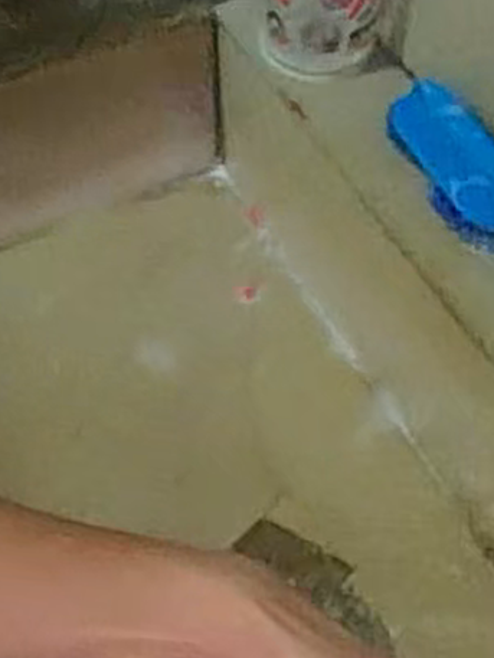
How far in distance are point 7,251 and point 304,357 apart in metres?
0.26

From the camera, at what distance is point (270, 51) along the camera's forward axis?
80.4cm

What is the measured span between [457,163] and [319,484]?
276 mm

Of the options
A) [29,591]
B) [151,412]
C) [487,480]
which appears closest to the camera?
[29,591]

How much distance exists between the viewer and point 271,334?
893mm

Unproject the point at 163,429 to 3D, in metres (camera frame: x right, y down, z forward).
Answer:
(-0.066, 0.079, 0.892)

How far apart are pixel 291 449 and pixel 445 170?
261mm

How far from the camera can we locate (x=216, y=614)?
1.406ft

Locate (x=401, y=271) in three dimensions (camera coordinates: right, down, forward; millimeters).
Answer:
(118, -45, 862)

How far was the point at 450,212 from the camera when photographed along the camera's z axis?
2.360 ft

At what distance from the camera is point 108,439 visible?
2.924 feet

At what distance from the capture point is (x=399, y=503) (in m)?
0.84

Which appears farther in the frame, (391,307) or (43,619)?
(391,307)

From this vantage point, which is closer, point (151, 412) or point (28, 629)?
point (28, 629)

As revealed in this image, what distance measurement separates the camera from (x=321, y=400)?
2.867 feet

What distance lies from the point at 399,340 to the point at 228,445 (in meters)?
0.16

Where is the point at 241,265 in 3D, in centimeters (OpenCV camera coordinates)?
(-0.5, -5.2, 90.5)

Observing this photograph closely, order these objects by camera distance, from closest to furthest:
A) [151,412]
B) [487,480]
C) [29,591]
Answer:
1. [29,591]
2. [487,480]
3. [151,412]

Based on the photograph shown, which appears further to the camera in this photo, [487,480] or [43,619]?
[487,480]

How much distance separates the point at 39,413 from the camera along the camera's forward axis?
0.89 meters

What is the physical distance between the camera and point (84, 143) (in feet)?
2.80

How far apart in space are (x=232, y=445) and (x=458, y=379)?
7.15 inches

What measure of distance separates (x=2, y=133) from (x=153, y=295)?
186mm
